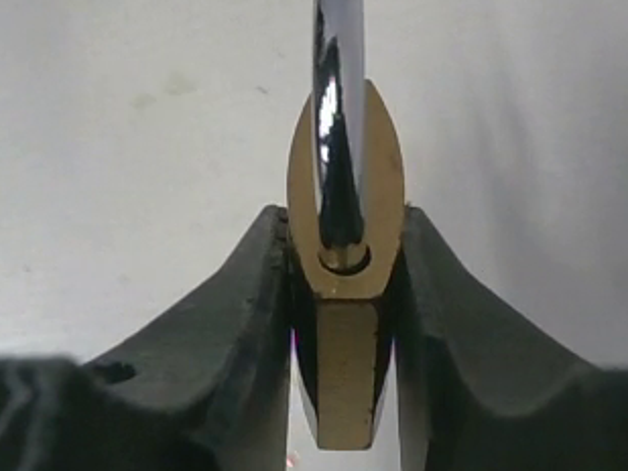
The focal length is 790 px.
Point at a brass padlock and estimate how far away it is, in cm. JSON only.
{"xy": [344, 157], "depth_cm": 9.9}
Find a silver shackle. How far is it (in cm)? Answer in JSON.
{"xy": [340, 3], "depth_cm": 9.9}
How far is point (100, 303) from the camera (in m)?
0.243
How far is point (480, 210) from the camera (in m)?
0.214
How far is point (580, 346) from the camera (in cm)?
20.4
